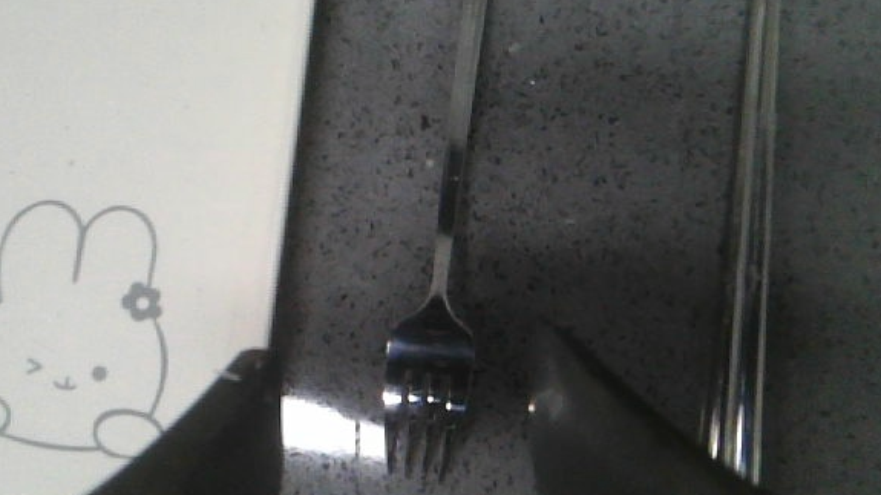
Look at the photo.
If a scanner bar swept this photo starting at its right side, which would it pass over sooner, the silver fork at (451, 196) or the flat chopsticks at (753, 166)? the flat chopsticks
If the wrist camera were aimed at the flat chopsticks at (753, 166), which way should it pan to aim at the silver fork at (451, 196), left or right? left
